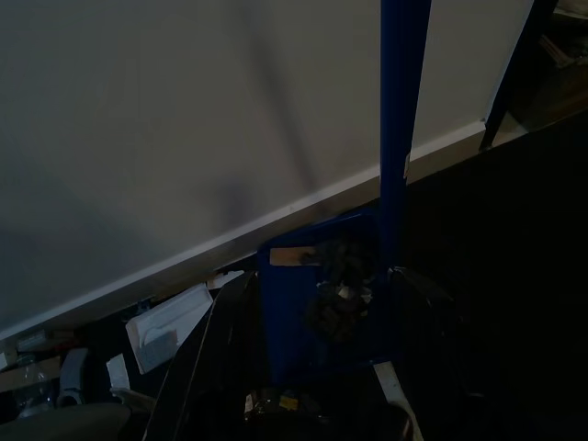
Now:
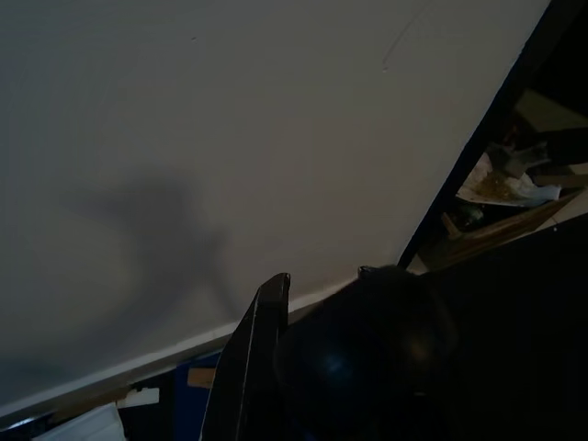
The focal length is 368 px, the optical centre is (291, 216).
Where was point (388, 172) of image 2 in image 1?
out of view
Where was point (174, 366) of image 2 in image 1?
[255, 251]
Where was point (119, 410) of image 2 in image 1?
[210, 290]
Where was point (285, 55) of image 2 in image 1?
out of view
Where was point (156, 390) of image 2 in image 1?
[241, 272]
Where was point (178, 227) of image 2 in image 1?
[244, 18]
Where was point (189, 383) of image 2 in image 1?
[271, 262]
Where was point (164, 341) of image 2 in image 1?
[244, 213]
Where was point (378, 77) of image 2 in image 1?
out of view
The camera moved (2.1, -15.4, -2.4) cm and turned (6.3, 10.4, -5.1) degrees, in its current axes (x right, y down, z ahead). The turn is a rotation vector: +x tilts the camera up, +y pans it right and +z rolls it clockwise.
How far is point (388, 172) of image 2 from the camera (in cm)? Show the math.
Match in image 1: out of view, so can't triangulate
Depth: about 40.7 cm
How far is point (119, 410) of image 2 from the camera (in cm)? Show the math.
Match in image 1: (210, 290)
Lens distortion: small
With the camera's turn undone = (210, 290) rotated by (-6.3, -10.4, 5.1) degrees = (124, 328)
Disparity in y = 328 - 410 = -82 px
Pixels from centre = 328 - 216 = 112 px
Depth = (focal length * move down - pixels from centre * move ahead) / disparity = (368 * (-15.4) - 112 * (-2.4)) / (-82) = (-5667.2 - (-268.8)) / (-82) = -5398.4 / (-82) = 65.8 cm
